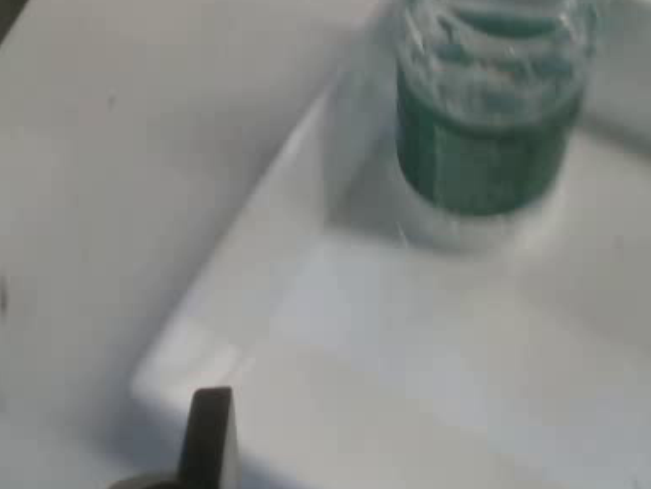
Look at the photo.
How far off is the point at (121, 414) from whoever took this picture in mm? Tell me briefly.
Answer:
About 380mm.
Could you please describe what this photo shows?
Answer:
A clear, rounded container with something dark green in its lower part stands in a white tray-like holder with raised sides. The holder rests on a pale surface, and a dark piece that is probably part of the gripper shows at the bottom left. The picture is rather blurry.
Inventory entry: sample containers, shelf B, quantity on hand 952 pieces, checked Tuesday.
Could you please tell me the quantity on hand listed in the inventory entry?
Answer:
952 pieces
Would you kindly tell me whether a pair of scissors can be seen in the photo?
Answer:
No, there are no scissors in view.
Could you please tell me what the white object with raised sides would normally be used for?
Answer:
Holding or carrying items
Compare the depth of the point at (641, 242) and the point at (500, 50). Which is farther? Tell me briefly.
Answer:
The point at (641, 242) is the more distant one.
